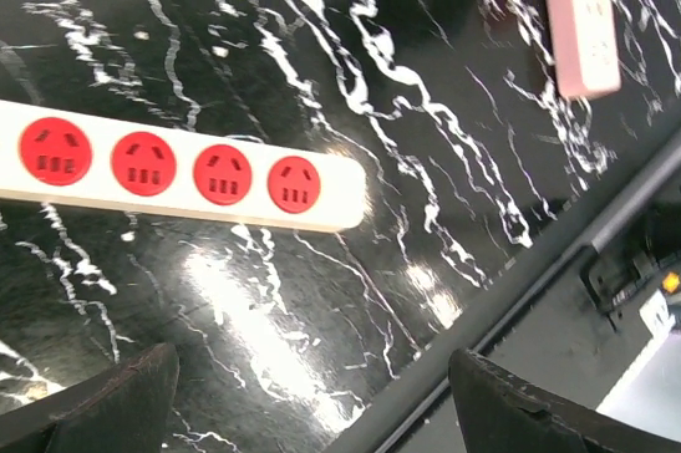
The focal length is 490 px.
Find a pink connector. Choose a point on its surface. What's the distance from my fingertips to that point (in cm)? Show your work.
Where the fingertips would meet: at (314, 362), depth ≈ 14.9 cm
Pink connector: at (583, 20), depth ≈ 39.5 cm
Forward = object depth − fingertip depth = 39.5 − 14.9 = 24.6 cm
Right of the fingertips ≈ 21.8 cm
Down from the fingertips ≈ -24.9 cm
Straight-line distance = √(forward² + right² + down²) = √(24.6² + 21.8² + (-24.9)²) = 41.2 cm
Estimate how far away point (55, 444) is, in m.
0.080
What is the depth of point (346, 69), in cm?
35.0
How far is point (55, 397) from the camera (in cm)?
9.9
